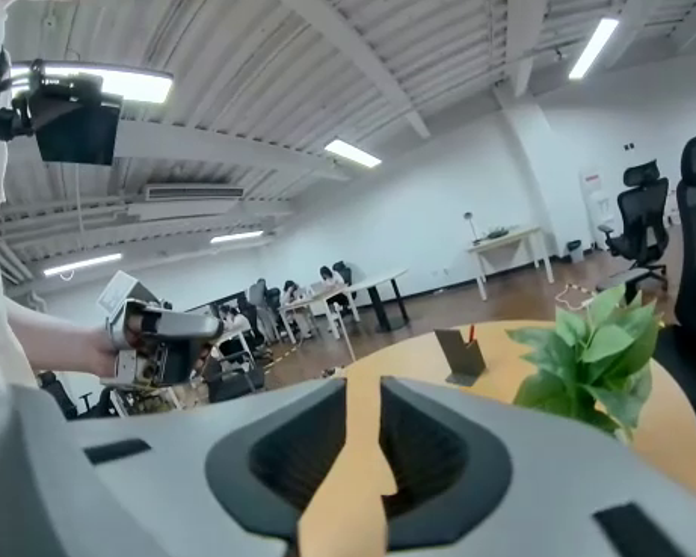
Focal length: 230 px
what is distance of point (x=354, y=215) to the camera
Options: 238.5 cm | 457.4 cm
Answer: 457.4 cm
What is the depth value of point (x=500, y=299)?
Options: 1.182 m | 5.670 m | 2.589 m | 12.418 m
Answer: 2.589 m
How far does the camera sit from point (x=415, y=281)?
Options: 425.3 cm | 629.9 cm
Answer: 425.3 cm
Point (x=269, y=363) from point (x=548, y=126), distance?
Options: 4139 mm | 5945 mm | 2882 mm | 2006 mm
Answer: 5945 mm
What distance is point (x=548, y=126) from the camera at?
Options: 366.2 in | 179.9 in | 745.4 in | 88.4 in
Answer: 88.4 in
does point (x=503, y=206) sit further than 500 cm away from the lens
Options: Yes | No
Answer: No
